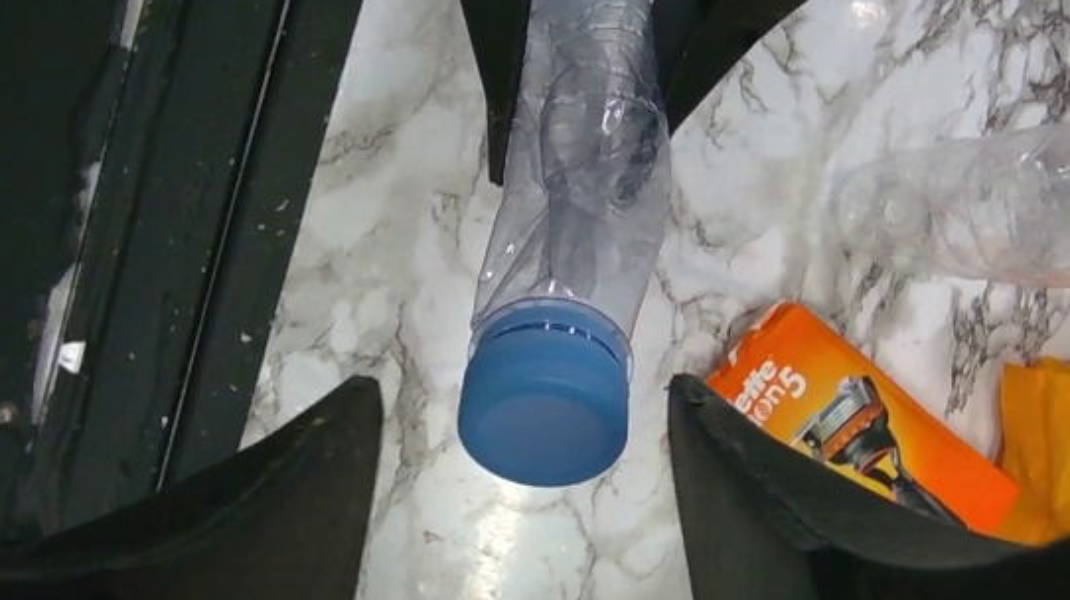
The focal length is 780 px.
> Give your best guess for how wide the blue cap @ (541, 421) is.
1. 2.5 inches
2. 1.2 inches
2
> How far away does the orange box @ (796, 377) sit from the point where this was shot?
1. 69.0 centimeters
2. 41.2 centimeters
2
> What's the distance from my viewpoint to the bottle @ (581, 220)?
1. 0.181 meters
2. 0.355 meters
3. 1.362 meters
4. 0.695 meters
1
